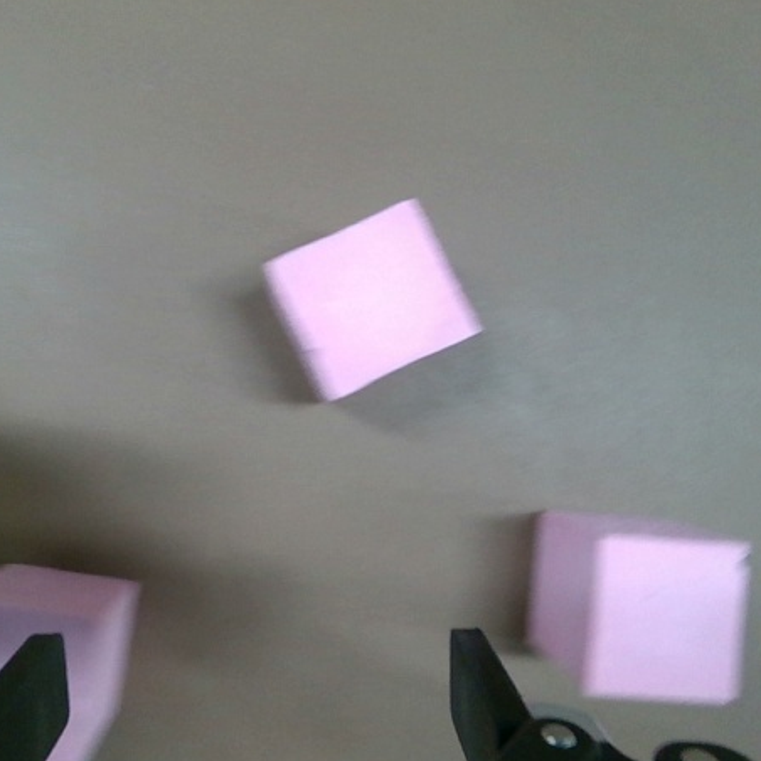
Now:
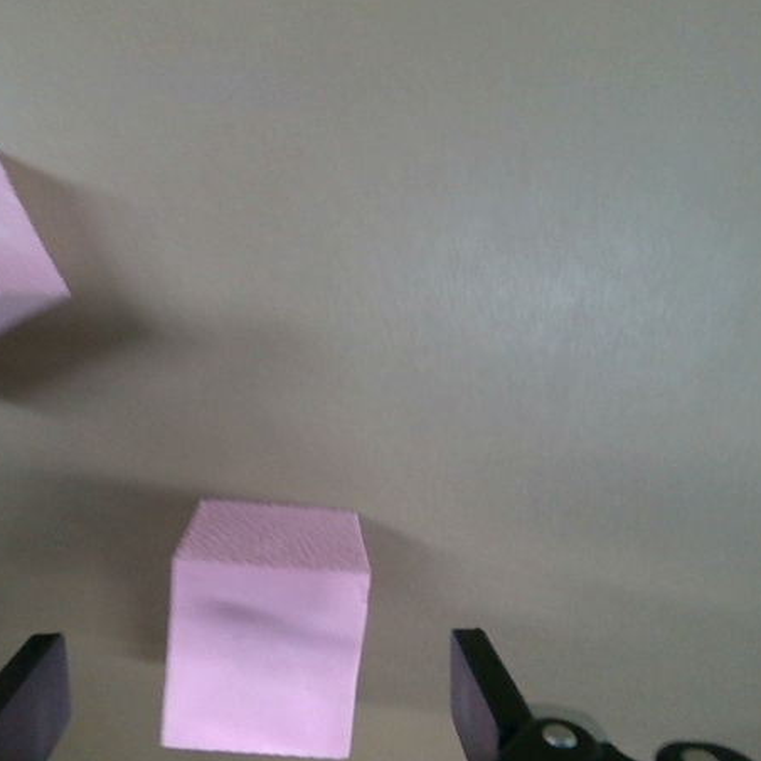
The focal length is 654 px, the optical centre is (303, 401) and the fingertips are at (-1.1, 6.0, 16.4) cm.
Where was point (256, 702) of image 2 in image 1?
[661, 655]
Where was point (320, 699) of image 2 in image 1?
[708, 652]
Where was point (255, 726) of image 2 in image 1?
[659, 676]
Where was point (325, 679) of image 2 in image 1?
[711, 635]
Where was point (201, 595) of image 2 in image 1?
[622, 567]
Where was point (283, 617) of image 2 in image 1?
[682, 582]
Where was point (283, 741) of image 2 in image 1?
[681, 688]
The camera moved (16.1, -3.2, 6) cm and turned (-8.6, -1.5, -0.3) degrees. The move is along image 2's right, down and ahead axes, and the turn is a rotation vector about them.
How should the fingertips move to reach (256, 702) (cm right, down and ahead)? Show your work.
In image 1: (661, 655)
Lens distortion: small
Corrected for the turn = (661, 655) rotated by (8.6, 1.5, 0.3) degrees = (666, 552)
Shift in x = 666 − 256 = 410 px
Pixels from centre = 666 − 303 = 363 px
Depth = (focal length × move right − pixels from centre × move ahead) / shift = (654 × 16.1 − 363 × 6) / 410 = (10529.4 − 2178) / 410 = 8351.4 / 410 = 20.4 cm
Right of the camera = (x − centre x) × depth / focal length = (256 − 303) × 20.4 / 654 = -1.5 cm
Down from the camera = (y − centre y) × depth / focal length = (702 − 401) × 20.4 / 654 = 9.4 cm
From the fingertips = (right, down, depth) − fingertips = (-1.5, 9.4, 20.4) − (-1.1, 6.0, 16.4) = (-0.4, 3.4, 4.0) cm
Is that point where the fingertips would close? no
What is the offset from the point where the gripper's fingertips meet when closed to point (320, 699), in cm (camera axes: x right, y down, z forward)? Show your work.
In image 1: (708, 652)
Lens distortion: small
Corrected for the turn = (708, 652) rotated by (8.6, 1.5, 0.3) degrees = (712, 550)
Shift in x = 712 − 320 = 392 px
Pixels from centre = 712 − 303 = 409 px
Depth = (focal length × move right − pixels from centre × move ahead) / shift = (654 × 16.1 − 409 × 6) / 392 = (10529.4 − 2454) / 392 = 8075.4 / 392 = 20.6 cm
Right of the camera = (x − centre x) × depth / focal length = (320 − 303) × 20.6 / 654 = 0.5 cm
Down from the camera = (y − centre y) × depth / focal length = (699 − 401) × 20.6 / 654 = 9.4 cm
From the fingertips = (right, down, depth) − fingertips = (0.5, 9.4, 20.6) − (-1.1, 6.0, 16.4) = (1.6, 3.4, 4.2) cm
Is that point where the fingertips would close? no
